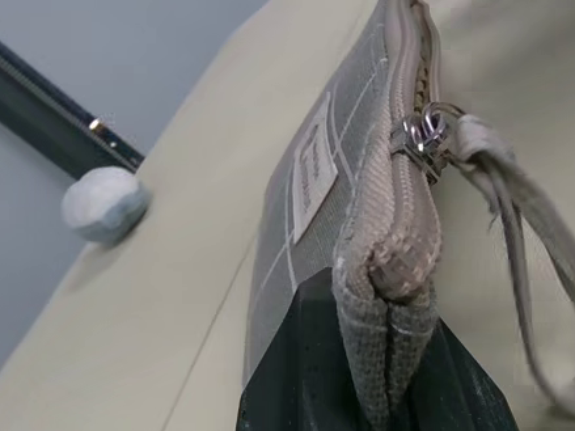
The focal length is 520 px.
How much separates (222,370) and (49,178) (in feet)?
2.18

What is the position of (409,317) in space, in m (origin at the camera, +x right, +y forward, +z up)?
(0.014, 0.060, -0.012)

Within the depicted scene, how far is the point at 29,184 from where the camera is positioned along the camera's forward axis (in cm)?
77.6

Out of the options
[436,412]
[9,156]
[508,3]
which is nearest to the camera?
[436,412]

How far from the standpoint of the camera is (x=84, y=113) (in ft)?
2.62

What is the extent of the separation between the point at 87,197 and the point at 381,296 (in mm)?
453

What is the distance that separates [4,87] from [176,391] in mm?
670

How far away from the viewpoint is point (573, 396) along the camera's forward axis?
9.4cm

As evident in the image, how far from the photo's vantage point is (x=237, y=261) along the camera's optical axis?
0.28 meters

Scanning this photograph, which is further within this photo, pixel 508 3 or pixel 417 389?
pixel 508 3

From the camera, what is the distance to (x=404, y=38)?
0.12 m

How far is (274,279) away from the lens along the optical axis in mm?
148

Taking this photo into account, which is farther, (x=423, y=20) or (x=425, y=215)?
(x=423, y=20)

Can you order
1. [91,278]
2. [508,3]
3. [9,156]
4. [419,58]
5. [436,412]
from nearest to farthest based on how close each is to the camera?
1. [436,412]
2. [419,58]
3. [508,3]
4. [91,278]
5. [9,156]

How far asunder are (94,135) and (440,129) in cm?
78.9

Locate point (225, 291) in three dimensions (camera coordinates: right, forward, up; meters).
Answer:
(-0.032, 0.270, -0.040)

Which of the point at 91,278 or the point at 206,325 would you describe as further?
the point at 91,278

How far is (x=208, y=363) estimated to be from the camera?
23.6 cm

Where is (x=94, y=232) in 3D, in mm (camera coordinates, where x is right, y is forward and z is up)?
(-171, 467, -15)

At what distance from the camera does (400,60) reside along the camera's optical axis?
0.369 feet

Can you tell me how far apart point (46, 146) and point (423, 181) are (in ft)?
2.66

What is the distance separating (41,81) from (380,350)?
82.9cm

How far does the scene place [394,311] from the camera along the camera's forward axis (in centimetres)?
6.0
